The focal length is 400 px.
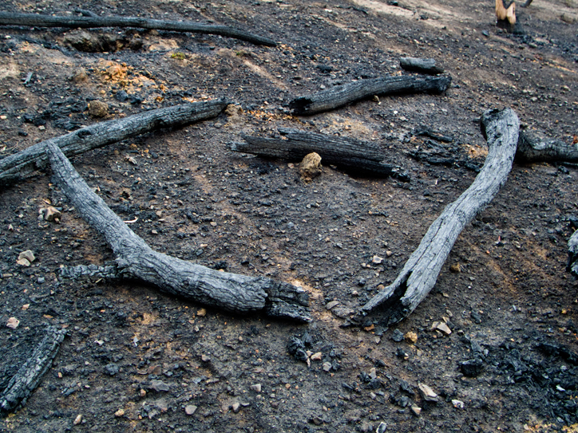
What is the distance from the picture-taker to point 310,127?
18.3 ft

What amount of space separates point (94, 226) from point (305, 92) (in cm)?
404

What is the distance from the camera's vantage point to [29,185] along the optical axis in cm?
398

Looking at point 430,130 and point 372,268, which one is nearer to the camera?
point 372,268

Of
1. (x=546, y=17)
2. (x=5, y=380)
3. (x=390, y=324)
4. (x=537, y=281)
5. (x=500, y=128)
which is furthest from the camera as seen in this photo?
(x=546, y=17)

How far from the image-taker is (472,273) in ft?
12.4

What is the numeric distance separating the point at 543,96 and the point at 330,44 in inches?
164

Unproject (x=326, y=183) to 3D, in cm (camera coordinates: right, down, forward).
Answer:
(43, -39, 466)

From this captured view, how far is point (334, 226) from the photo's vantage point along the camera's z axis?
4092mm

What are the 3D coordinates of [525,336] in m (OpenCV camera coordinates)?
(1.86, 0.95, 3.20)

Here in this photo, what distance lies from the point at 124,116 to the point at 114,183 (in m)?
1.30

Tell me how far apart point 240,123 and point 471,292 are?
3519 millimetres

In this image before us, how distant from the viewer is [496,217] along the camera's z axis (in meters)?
4.54

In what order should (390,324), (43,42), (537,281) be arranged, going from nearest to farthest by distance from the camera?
1. (390,324)
2. (537,281)
3. (43,42)

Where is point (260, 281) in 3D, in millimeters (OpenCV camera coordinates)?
(-210, 476, 2976)

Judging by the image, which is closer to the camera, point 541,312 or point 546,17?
point 541,312

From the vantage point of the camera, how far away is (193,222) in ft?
13.0

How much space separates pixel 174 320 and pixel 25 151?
249 centimetres

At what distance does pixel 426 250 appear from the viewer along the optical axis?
3.43 metres

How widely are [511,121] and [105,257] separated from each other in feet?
16.7

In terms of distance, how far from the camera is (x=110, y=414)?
238cm

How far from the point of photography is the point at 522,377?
286cm

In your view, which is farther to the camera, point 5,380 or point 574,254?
point 574,254
